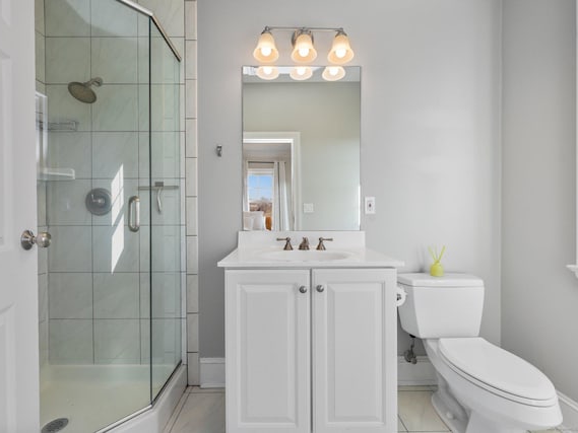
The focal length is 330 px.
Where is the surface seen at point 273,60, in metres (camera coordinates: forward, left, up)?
(1.87, 0.09, 0.88)

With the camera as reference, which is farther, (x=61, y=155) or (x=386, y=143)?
(x=386, y=143)

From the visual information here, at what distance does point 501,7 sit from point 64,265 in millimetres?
2726

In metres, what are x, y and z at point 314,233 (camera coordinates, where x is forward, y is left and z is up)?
(1.95, -0.15, -0.10)

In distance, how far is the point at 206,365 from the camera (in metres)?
1.93

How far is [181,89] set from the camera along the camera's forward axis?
1.90m

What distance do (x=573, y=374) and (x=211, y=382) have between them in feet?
5.91

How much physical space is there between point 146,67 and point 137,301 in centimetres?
114

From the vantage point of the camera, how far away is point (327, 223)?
76.8 inches

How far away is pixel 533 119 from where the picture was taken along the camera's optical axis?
1.77m

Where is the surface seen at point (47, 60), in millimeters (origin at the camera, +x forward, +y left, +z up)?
(1477, 1102, 713)

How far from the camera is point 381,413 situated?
1.37 metres

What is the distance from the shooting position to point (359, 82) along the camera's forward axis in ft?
6.41

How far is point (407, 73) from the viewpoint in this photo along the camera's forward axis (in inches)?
77.3

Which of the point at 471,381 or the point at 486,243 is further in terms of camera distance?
the point at 486,243

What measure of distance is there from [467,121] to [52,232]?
226cm

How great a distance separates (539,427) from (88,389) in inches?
70.6

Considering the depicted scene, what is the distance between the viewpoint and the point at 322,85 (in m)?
1.95

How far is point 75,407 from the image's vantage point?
1.39 m

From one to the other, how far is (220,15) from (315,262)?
1541 mm

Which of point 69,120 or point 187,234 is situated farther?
point 187,234
